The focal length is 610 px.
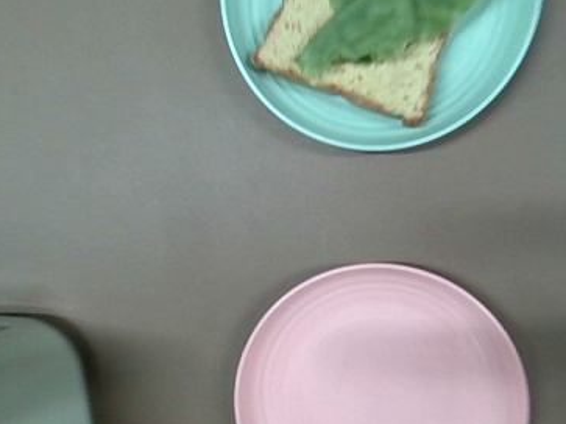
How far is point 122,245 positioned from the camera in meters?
0.444

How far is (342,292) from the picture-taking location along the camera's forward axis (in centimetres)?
41.5

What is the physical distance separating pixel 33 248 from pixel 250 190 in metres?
0.169

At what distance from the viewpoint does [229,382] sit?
0.435 metres

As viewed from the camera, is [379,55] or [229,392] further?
[229,392]

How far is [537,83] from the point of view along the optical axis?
1.281 feet

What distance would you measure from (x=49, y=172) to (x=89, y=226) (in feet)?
0.159

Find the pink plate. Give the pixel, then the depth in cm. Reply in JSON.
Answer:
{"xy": [382, 402], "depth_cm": 41.6}

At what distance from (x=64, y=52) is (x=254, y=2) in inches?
5.57

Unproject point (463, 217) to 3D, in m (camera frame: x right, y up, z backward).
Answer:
(0.122, -0.004, -0.402)

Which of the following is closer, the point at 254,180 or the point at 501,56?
the point at 501,56

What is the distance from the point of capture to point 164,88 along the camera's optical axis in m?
0.434

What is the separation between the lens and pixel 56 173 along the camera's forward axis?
45.0 centimetres

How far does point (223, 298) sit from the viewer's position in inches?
17.06

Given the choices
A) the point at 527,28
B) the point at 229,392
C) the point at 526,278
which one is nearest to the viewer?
the point at 527,28

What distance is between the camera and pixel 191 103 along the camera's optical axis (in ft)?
1.414

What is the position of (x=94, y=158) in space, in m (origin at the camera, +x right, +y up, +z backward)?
(-0.133, 0.037, -0.445)

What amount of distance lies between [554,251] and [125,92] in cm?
31.3
